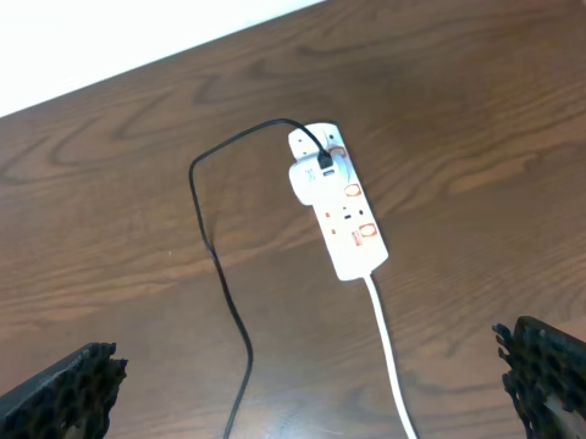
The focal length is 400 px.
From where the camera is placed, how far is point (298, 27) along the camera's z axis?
1.935ft

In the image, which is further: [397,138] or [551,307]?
[397,138]

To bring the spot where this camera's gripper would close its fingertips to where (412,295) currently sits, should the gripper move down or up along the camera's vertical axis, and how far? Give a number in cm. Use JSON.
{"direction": "down", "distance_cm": 5.6}

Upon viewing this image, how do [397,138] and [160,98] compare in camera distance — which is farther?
[160,98]

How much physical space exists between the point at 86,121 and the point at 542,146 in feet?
2.10

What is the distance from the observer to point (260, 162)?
1.780ft

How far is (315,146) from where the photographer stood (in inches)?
19.84

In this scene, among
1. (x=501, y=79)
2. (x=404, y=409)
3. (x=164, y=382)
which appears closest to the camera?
(x=404, y=409)

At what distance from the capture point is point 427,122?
0.52m

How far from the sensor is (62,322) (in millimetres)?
525

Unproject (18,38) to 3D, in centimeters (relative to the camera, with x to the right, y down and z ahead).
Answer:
(-35.5, -23.5, 50.9)

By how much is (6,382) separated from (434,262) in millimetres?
568

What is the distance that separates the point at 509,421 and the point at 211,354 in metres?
0.34

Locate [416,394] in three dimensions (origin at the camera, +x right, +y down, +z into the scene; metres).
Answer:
(0.139, 0.197, 0.442)

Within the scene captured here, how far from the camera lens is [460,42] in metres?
0.55

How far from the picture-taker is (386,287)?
47.7 cm

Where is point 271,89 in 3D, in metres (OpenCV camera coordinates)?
(-0.031, -0.187, 0.569)

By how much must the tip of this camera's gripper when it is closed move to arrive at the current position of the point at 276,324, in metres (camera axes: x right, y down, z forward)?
(-0.020, 0.095, 0.390)

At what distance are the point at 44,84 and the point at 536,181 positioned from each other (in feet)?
2.30

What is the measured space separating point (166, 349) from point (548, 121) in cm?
56.5

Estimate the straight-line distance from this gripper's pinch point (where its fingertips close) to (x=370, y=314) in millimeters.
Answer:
396

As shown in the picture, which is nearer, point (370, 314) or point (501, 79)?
point (370, 314)

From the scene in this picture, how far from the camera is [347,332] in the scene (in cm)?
47.0

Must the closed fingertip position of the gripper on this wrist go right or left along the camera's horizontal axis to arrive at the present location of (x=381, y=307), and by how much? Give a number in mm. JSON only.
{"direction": "right", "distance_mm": 105}

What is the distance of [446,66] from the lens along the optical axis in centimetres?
54.0

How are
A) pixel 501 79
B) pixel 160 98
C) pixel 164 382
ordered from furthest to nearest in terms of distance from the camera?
1. pixel 160 98
2. pixel 501 79
3. pixel 164 382

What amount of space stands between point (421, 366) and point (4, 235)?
595 mm
